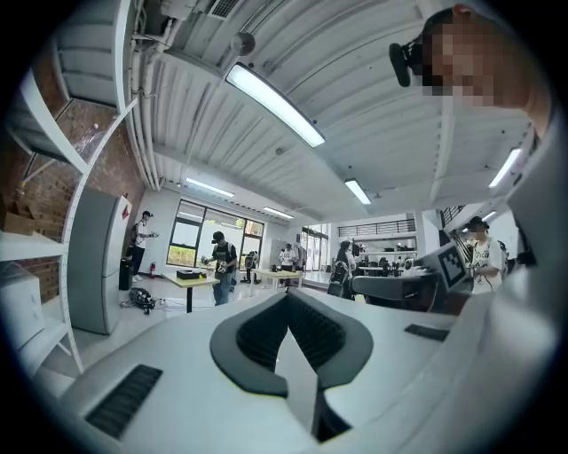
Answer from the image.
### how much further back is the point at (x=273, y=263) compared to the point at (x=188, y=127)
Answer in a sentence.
It's 3.67 m deeper.

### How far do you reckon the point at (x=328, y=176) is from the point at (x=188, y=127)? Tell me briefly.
roughly 2.70 m

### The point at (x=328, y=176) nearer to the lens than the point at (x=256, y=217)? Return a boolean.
true

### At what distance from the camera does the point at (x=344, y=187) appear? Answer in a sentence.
It's about 2.75 m away.

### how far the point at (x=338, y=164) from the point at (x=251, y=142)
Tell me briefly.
~1.55 m

